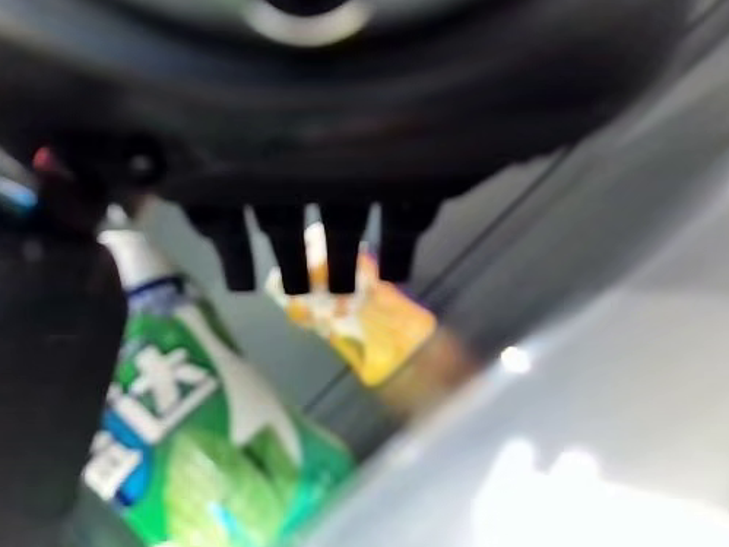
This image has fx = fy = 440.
- What's farther from the viewpoint: the spot at pixel 601,228 or the spot at pixel 303,68?
- the spot at pixel 601,228
- I need to know if the spot at pixel 46,208 is closer than 0.1 meters to the camera.
- yes
- Where along the depth axis is the spot at pixel 471,499, counting from the camera (m)?
- approx. 0.084 meters
- So which is further, the spot at pixel 421,414 or the spot at pixel 437,413?
- the spot at pixel 421,414
- How much is the distance from the spot at pixel 437,413 to the spot at pixel 471,499 (m)?
- approx. 0.022 meters
- Depth reading at the spot at pixel 114,76 (m)?
- approx. 0.047 meters
